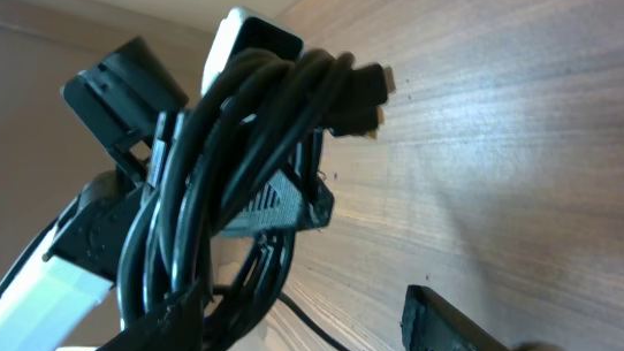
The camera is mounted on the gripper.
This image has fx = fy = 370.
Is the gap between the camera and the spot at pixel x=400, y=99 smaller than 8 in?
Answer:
No.
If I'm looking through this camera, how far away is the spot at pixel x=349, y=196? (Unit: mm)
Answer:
509 mm.
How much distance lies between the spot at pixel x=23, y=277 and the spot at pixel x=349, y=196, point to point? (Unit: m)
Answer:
0.357 m.
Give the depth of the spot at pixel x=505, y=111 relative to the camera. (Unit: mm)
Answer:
318 mm.
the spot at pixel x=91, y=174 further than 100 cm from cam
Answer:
No.
